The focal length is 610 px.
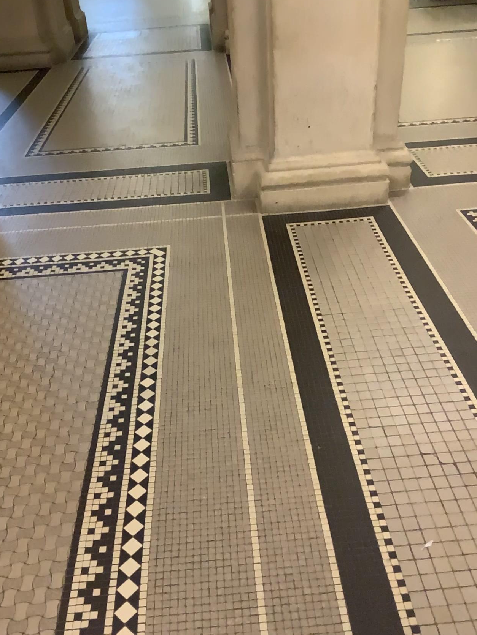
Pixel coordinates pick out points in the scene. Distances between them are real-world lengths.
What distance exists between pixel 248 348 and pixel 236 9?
184 cm

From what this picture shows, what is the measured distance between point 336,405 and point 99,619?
1.01 meters

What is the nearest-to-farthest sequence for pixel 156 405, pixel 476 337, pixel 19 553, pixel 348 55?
pixel 19 553
pixel 156 405
pixel 476 337
pixel 348 55

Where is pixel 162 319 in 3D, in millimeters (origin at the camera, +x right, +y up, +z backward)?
(-323, -11, -2582)

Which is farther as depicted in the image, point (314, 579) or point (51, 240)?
point (51, 240)

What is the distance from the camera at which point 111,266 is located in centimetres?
300

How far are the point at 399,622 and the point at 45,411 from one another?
4.41 feet

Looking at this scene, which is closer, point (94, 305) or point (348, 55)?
point (94, 305)

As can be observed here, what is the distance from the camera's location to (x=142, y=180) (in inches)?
153

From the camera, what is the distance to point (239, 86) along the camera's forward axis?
330 centimetres

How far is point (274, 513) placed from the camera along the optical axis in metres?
1.75

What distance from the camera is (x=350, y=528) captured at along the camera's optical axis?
1.69 metres

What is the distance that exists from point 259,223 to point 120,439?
5.49 feet

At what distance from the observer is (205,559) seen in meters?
1.64

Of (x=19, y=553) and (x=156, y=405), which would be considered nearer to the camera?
(x=19, y=553)

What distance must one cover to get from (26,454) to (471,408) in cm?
149

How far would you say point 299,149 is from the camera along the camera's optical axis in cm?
326

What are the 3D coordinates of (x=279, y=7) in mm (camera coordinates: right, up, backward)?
(194, 1466, -2848)

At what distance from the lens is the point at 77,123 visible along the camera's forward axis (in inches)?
191

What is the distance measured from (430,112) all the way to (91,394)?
3.65 meters

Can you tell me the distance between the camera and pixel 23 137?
15.3ft

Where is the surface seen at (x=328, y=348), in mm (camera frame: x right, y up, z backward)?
(349, -121, -2357)

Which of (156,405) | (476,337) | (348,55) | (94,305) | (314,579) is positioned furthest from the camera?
(348,55)
